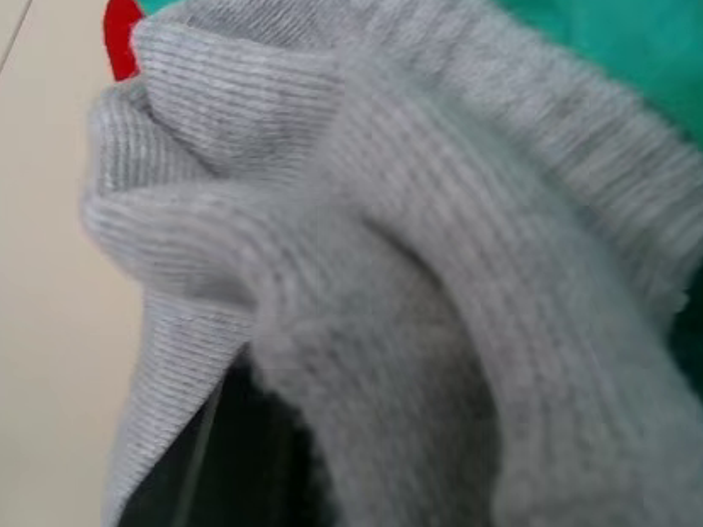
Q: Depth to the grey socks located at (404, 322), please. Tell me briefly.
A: 2.3 inches, roughly.
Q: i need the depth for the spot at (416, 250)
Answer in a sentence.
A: It's 2.4 inches away.
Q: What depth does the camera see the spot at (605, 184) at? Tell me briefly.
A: Looks like 2.5 inches.
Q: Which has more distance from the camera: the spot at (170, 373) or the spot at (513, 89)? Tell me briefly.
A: The spot at (170, 373), by depth.
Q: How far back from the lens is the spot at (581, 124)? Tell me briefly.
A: Close to 2.6 inches.
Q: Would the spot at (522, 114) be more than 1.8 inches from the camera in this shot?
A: Yes
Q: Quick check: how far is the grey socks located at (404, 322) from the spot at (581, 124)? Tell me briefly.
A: Best guess: 1.1 inches.
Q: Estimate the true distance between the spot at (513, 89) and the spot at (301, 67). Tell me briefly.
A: Close to 1.0 inches.
